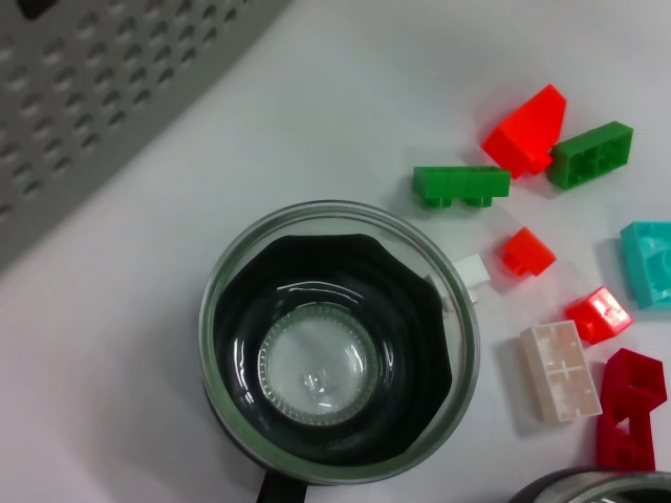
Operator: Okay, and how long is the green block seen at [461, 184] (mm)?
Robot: 34 mm.
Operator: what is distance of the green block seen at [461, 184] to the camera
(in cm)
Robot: 22.4 cm.
